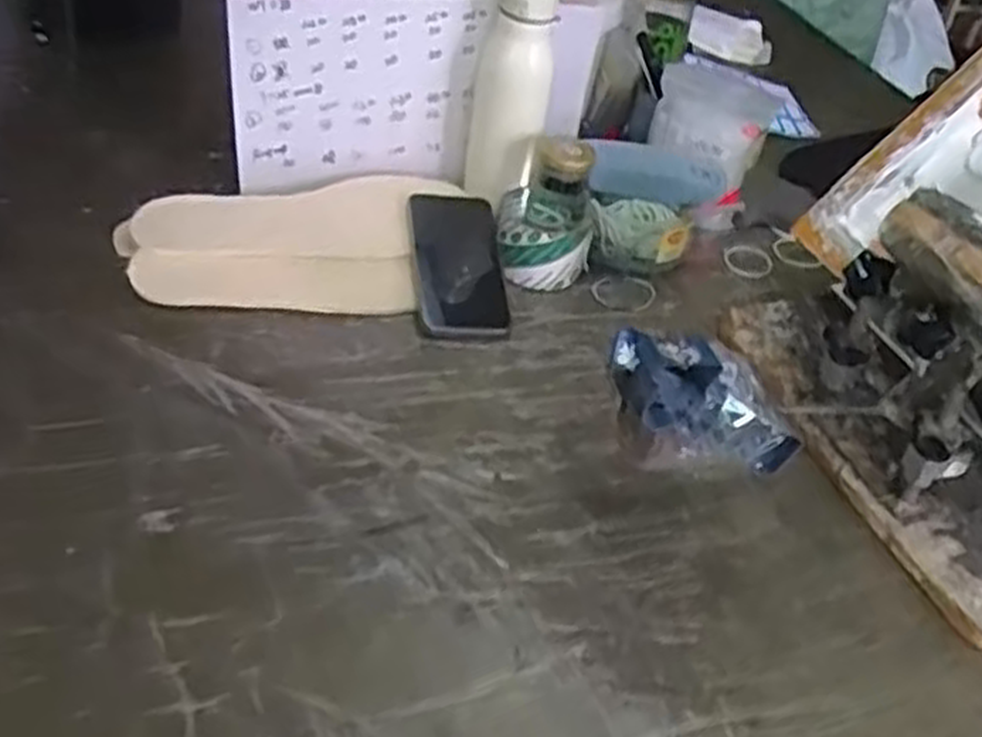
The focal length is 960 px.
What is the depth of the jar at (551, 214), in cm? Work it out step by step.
Edge pixels: (545, 137), (545, 292)
Actual size ~ 13.7 cm
Apparent size = 292 - 137 = 155 px
Depth = focal length * actual size / apparent size = 960 * 13.7 / 155 = 84.9 cm
